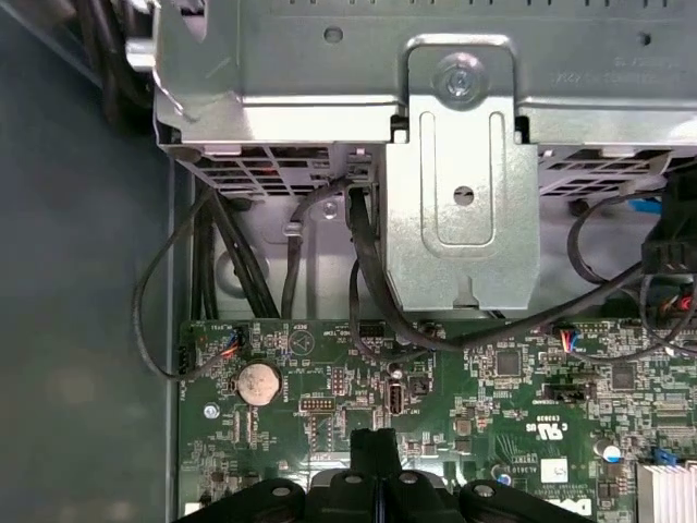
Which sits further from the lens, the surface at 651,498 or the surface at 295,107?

The surface at 651,498

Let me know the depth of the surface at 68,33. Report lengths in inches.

5.1 inches

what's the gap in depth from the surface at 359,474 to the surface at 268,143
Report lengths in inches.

1.3 inches

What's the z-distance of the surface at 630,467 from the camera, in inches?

8.4 inches

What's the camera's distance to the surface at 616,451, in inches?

8.1 inches

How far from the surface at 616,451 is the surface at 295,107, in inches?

8.4 inches

